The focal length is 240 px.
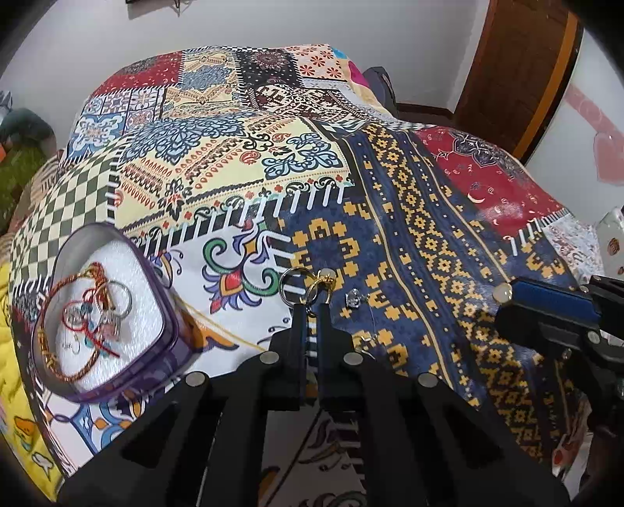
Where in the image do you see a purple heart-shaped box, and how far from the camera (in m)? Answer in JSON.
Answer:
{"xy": [172, 343], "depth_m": 0.084}

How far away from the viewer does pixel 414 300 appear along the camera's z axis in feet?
0.439

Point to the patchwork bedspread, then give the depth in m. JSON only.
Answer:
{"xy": [390, 218], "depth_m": 0.154}

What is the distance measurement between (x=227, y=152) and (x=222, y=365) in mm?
136

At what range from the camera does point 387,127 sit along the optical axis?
186mm

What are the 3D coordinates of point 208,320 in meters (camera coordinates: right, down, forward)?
(-0.055, 0.037, 0.115)

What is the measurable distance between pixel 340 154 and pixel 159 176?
12.8 cm

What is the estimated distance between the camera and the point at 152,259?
0.126m

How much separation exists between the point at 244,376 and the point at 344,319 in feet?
0.223

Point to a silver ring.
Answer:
(291,282)

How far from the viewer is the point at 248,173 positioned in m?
0.143

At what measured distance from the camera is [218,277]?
128 mm

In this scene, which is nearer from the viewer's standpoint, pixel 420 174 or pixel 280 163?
pixel 280 163

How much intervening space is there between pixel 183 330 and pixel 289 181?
0.102 meters

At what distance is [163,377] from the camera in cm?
8.8

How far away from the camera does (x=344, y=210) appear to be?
0.147 meters

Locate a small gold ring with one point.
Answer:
(322, 286)

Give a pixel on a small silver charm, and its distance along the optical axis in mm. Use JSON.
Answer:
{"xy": [354, 299], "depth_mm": 132}

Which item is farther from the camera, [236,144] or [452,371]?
[236,144]

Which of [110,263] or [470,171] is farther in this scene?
[470,171]

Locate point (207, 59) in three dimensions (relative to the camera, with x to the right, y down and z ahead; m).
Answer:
(-0.267, -0.488, 0.416)

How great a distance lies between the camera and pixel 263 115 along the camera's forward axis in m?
0.193
